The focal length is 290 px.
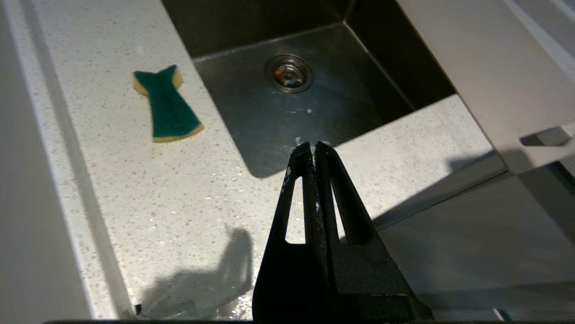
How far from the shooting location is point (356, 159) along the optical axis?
0.37 meters

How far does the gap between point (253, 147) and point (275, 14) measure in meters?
0.31

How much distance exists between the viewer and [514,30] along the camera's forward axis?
0.61 m

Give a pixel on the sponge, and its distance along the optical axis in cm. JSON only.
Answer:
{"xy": [167, 104], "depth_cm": 30.4}

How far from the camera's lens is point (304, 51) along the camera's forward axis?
718 millimetres

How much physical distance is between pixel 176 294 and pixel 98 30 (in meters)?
0.32

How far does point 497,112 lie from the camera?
0.47 m

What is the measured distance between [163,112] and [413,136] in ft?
1.05

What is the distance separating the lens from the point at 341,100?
2.221ft

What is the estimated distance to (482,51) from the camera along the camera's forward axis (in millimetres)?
549

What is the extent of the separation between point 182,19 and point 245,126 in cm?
23.0

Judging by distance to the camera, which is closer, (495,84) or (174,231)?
(174,231)

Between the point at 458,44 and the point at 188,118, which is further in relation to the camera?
the point at 458,44

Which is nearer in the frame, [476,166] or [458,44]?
[476,166]

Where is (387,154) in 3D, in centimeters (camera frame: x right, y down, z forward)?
(13.1, -1.7, 38.4)

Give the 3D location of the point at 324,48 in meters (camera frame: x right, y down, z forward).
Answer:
(0.091, -0.299, 0.736)

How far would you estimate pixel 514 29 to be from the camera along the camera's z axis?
24.25 inches

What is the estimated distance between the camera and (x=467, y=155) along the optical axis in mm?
415
